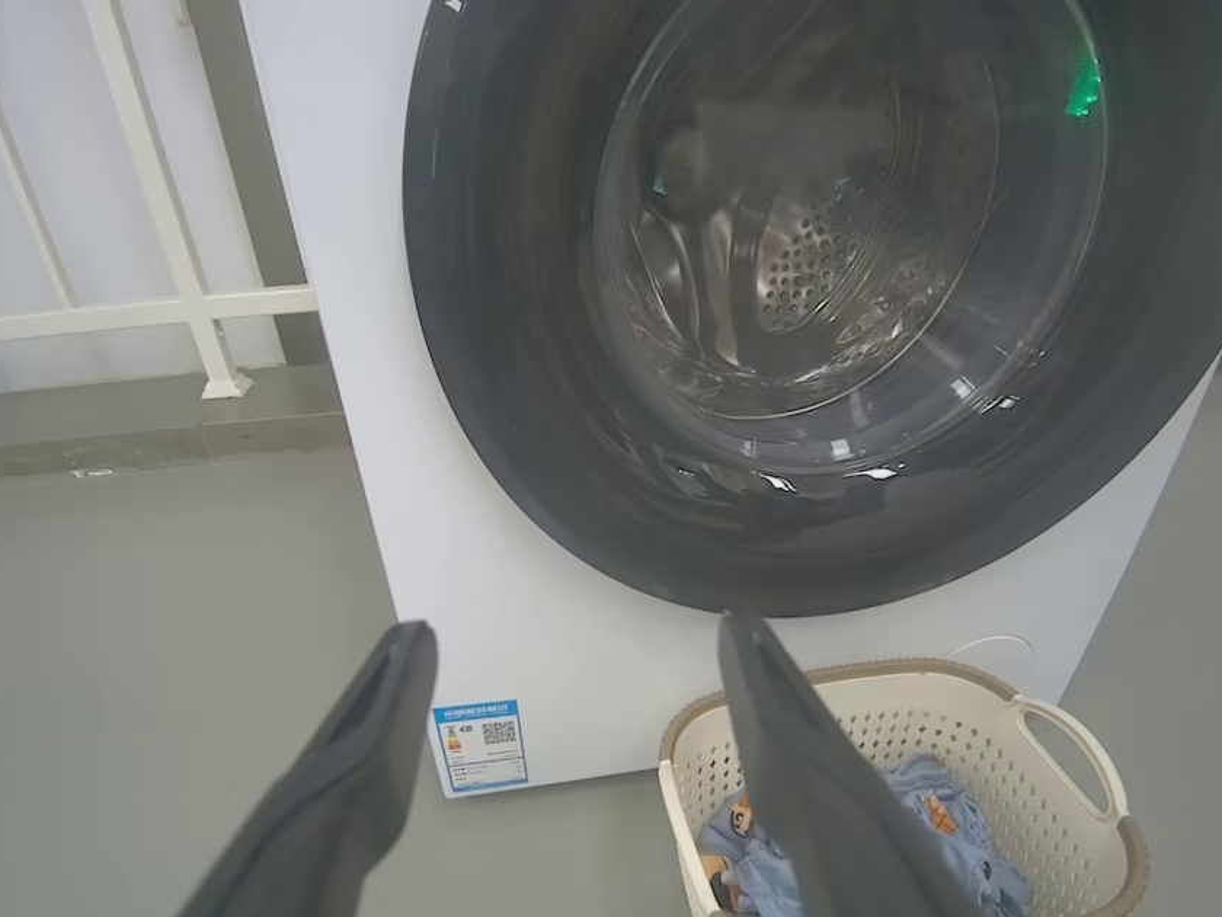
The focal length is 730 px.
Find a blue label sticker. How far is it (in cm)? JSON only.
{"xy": [477, 729], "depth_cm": 56.7}
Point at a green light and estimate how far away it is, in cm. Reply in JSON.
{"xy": [1085, 92], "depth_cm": 36.9}
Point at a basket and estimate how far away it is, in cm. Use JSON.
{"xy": [911, 703], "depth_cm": 58.3}
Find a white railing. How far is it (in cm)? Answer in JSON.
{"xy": [200, 307], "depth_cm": 111.0}
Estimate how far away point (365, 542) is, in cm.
96.5
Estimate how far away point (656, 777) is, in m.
0.641
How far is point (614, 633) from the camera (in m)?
0.532
